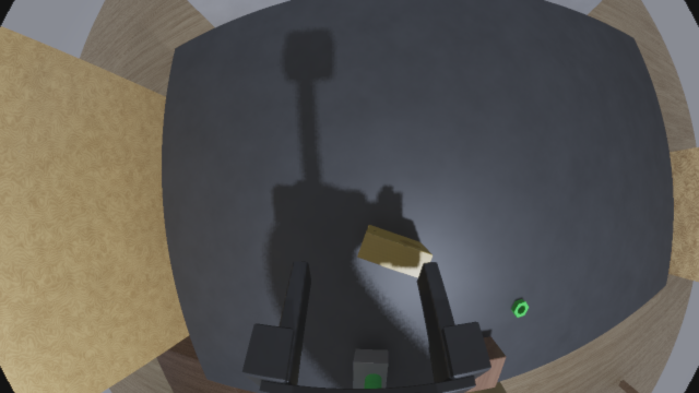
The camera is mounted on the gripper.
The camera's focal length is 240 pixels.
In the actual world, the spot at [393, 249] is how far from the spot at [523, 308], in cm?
20.9 centimetres
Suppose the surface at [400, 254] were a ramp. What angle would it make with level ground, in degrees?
0°
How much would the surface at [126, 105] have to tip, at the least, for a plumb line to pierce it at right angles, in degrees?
90°
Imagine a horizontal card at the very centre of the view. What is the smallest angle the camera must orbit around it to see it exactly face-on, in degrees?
7°
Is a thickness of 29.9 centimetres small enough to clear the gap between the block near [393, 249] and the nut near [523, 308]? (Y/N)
N
